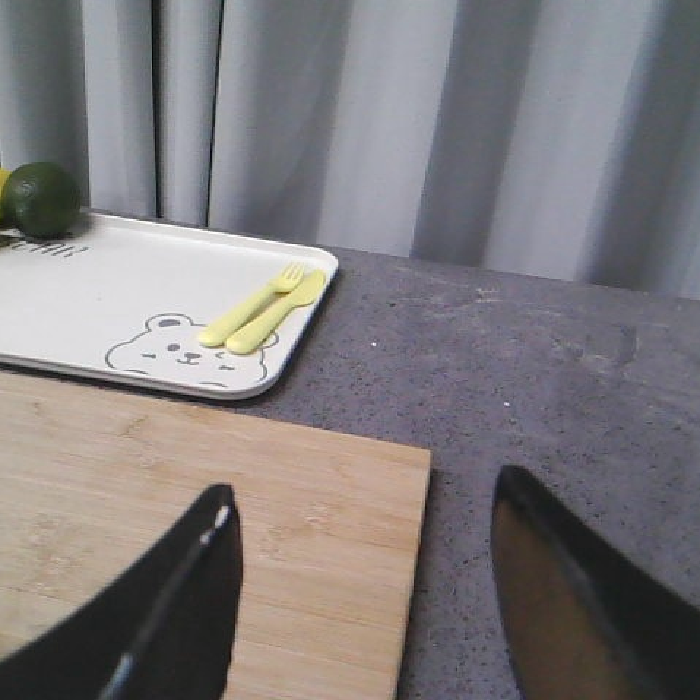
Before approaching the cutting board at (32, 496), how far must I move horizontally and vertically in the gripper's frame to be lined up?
Move 6.6 inches left and 5.3 inches down.
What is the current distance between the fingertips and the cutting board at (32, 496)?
That's about 11.9 inches.
